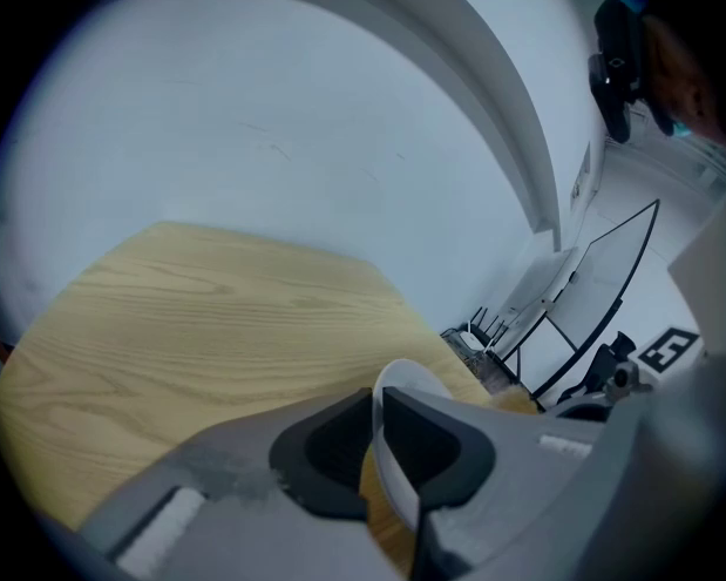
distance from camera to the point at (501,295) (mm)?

1266 mm

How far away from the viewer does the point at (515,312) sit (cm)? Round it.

145 cm

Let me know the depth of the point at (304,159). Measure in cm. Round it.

34 cm

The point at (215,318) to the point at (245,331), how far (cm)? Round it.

4 cm

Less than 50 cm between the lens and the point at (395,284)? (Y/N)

N

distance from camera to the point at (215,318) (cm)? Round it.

16 cm

